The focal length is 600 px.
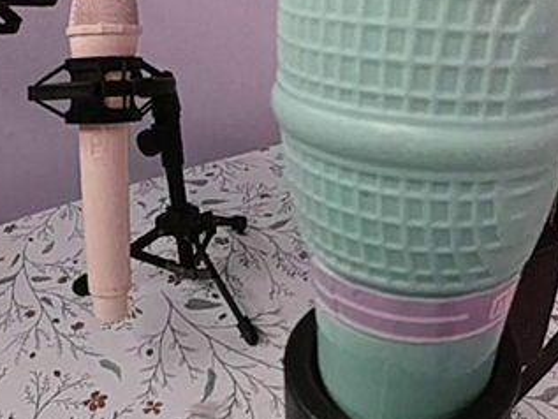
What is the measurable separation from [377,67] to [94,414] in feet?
1.321

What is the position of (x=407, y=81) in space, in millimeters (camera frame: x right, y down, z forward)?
(15, -15, 67)

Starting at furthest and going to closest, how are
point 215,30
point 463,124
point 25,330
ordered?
1. point 215,30
2. point 25,330
3. point 463,124

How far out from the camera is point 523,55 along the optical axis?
65mm

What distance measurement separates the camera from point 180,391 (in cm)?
42.6

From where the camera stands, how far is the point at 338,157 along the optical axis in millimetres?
75

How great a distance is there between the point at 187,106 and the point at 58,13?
226 millimetres

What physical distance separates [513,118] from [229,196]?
64.1 cm

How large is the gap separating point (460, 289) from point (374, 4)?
0.133ft

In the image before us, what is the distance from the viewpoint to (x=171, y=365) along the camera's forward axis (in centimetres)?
45.1

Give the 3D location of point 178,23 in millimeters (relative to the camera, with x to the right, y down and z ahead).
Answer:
(-133, -251, 776)

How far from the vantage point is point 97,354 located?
465 millimetres

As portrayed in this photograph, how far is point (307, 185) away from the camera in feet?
0.272

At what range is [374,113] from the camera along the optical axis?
2.75 inches

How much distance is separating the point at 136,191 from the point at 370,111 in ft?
2.257

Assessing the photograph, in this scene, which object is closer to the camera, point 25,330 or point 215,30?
point 25,330

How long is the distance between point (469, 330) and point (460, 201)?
2.5cm

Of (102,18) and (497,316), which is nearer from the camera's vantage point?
(497,316)

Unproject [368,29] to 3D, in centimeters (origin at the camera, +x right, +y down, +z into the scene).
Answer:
(1.0, -2.1, 6.7)

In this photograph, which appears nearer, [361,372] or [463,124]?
[463,124]

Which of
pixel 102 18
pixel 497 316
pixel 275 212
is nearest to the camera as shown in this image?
pixel 497 316

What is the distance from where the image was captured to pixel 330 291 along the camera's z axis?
0.299 feet

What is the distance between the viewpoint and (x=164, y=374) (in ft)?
1.454
